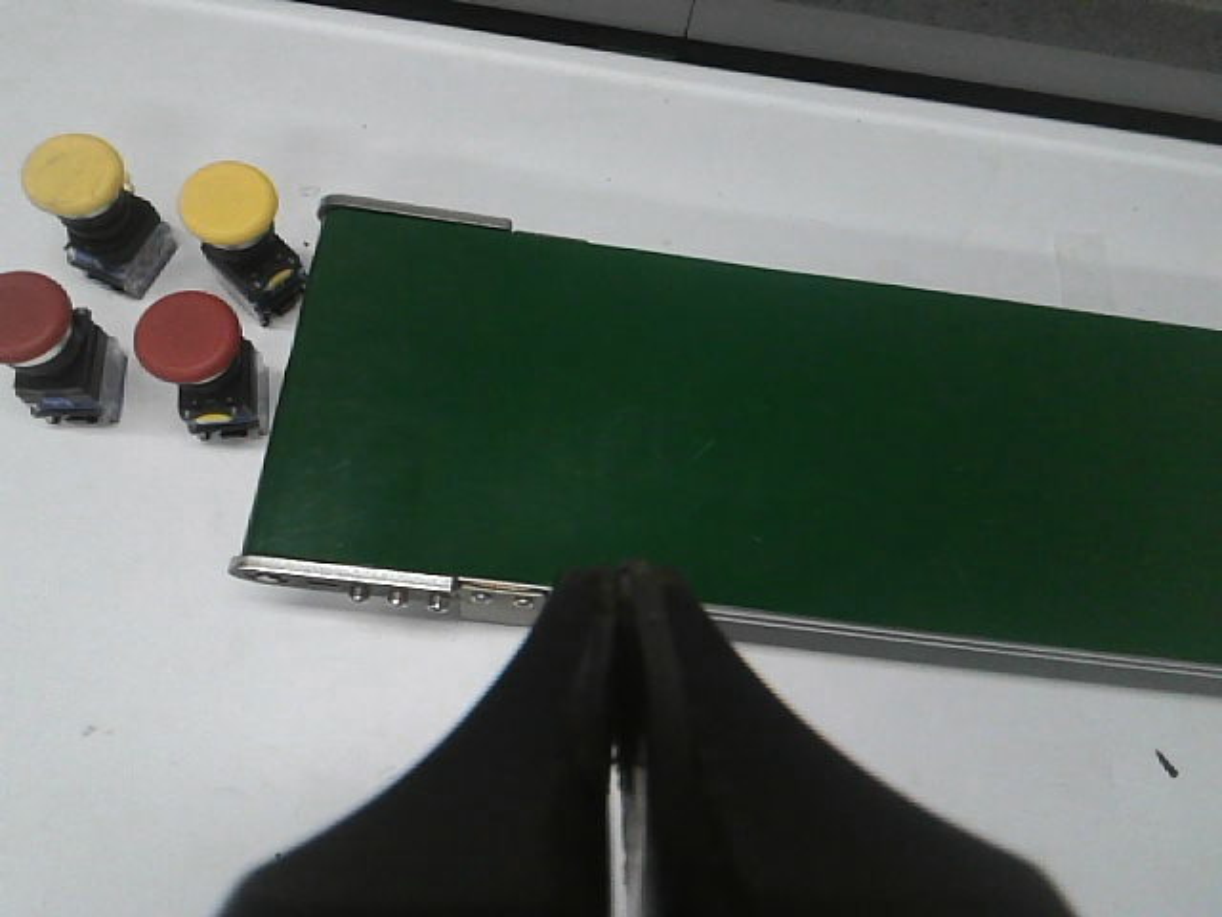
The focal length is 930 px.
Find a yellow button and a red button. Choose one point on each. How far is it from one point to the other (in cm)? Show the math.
Yellow button: pixel (226, 205), depth ≈ 37.6 cm
Red button: pixel (188, 335), depth ≈ 35.5 cm
Offset across the image ≈ 5.4 cm
Depth offset = 37.6 − 35.5 = 2.1 cm
Total distance = √(offset across the image² + depth offset²) = √(5.4² + 2.1²) = 5.8 cm
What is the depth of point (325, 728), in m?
0.381
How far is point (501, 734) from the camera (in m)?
0.079
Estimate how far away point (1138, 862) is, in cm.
39.9
